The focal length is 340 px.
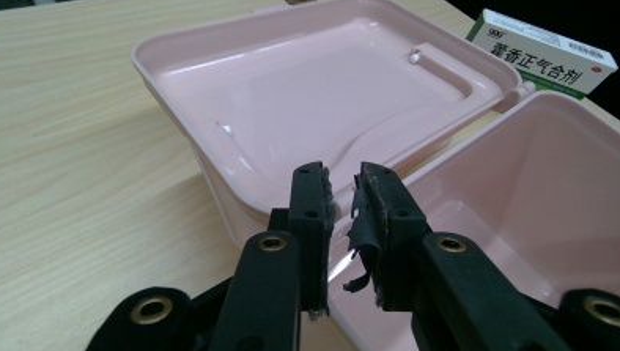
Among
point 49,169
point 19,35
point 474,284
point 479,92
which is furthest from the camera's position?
point 19,35

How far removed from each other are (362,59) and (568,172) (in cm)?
16.7

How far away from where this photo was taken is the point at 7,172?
0.248m

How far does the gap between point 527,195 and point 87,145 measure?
1.151 feet

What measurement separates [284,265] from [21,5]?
177.4cm

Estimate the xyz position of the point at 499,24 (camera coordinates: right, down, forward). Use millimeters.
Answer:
(191, -152, 339)

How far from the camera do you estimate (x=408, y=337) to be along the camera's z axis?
0.232 m

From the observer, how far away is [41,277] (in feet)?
0.697

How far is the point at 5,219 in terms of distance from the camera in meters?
0.228

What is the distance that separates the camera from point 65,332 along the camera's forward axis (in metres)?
0.198

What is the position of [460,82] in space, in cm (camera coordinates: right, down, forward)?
(11.0, -6.8, 24.8)

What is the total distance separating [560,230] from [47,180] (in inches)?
15.09

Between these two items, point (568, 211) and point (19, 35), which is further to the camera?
point (19, 35)

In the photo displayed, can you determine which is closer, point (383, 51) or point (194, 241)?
point (194, 241)

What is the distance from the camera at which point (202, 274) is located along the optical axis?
0.233 metres

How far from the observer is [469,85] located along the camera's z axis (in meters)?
0.242

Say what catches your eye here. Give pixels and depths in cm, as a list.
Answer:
- lid [334, 87]: 23.7 cm

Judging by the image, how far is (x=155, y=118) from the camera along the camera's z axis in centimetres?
30.3
